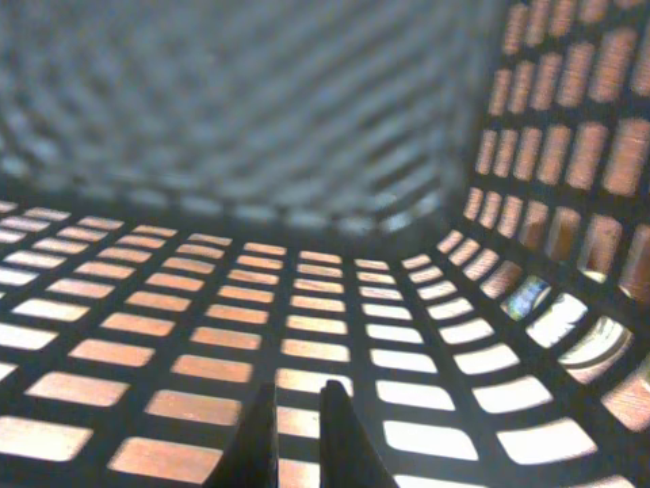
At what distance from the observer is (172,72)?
287 millimetres

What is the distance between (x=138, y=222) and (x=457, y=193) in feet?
0.72

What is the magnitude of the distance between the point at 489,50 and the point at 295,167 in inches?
5.62

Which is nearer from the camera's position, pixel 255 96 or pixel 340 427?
pixel 340 427

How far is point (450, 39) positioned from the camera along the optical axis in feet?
0.93

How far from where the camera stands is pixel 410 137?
29.6cm

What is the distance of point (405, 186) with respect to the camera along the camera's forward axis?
0.30 metres

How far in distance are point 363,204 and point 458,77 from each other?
0.10 metres

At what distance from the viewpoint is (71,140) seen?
295 mm

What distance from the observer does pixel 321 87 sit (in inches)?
11.43

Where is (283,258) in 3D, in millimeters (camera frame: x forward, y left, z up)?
(282, 27, -9)

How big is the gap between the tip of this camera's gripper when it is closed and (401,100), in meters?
0.24

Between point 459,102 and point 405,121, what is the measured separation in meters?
0.04

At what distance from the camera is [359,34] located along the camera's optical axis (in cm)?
28.3

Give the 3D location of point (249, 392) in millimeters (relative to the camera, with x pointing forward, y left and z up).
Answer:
(155, 27, -52)

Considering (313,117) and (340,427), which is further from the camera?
(313,117)

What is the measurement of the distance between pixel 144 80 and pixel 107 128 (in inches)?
1.63

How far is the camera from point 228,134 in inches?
11.65

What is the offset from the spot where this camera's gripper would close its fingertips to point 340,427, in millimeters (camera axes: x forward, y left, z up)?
(-23, -7, 5)

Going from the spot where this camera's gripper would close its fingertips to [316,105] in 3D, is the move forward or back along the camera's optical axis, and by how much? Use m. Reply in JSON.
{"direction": "forward", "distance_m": 0.198}

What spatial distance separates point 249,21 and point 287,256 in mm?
155

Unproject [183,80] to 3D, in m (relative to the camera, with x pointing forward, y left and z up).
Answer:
(0.289, 0.095, 0.109)

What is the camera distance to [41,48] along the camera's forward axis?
11.13 inches

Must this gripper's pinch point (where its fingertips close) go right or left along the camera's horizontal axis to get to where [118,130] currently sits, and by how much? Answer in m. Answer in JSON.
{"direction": "left", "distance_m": 0.138}
